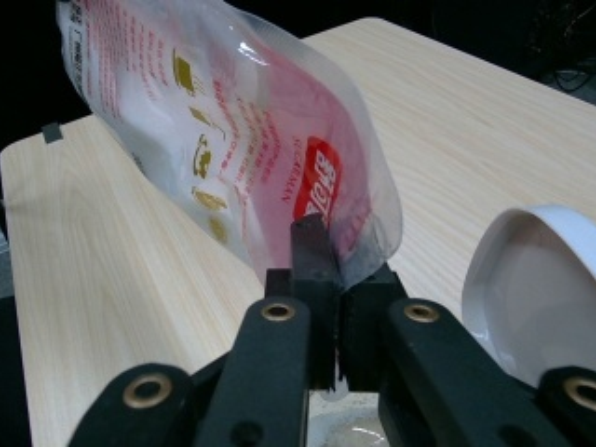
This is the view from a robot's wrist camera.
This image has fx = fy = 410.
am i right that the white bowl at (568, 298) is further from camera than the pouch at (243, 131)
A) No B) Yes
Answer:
A
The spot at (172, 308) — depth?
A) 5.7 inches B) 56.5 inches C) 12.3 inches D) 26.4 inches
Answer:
C
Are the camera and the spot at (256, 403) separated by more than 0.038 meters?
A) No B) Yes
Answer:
B
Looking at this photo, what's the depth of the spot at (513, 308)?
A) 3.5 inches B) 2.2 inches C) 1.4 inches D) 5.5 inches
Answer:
D
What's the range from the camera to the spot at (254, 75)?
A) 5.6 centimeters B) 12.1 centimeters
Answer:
B
